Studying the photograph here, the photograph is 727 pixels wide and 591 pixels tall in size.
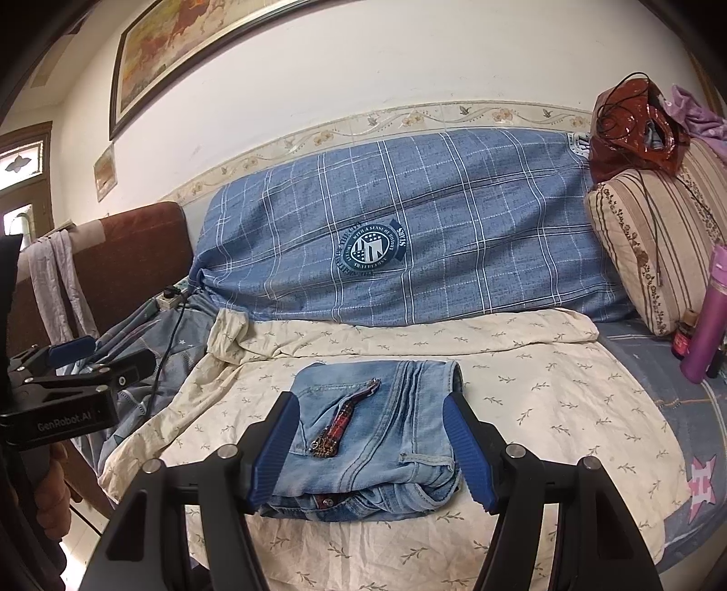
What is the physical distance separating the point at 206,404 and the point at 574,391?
0.60 metres

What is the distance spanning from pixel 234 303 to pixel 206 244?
194mm

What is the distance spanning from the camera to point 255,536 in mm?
217

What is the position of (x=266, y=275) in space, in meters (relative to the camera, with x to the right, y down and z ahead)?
(-0.241, -0.106, 0.626)

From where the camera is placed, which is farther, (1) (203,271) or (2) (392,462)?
(1) (203,271)

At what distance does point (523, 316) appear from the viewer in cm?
46.8

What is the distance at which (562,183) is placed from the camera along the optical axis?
450 millimetres

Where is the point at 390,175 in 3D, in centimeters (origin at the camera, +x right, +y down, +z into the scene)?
(4.9, -32.6, 56.7)

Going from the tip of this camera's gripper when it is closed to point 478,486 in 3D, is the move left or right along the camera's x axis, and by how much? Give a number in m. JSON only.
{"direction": "right", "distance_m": 0.033}

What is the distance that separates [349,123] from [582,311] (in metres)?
0.85

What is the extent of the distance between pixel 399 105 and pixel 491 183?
459 mm

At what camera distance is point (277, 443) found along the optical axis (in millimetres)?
89

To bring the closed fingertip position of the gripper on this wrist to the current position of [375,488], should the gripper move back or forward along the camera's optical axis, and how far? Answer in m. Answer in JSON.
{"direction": "forward", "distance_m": 0.087}

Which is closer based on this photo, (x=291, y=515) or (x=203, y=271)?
(x=291, y=515)

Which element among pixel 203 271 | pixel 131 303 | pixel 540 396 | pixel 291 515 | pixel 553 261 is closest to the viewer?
pixel 291 515

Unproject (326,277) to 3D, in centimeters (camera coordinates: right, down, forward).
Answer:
(-9.2, -9.3, 59.2)

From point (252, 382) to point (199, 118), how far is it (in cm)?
111.8

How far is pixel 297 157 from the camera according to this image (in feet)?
2.69

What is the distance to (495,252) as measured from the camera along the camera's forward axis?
51.4cm

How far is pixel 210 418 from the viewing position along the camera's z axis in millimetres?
406

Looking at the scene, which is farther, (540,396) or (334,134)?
(334,134)

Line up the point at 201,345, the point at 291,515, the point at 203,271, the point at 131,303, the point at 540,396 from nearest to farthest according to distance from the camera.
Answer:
1. the point at 291,515
2. the point at 540,396
3. the point at 201,345
4. the point at 203,271
5. the point at 131,303

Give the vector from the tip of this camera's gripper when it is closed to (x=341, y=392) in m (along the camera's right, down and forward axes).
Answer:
(-0.035, 0.053, 0.206)

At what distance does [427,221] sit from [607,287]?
43.8 centimetres

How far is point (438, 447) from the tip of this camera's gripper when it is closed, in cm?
16.7

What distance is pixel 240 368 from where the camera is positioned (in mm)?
538

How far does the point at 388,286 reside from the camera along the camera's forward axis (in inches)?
22.24
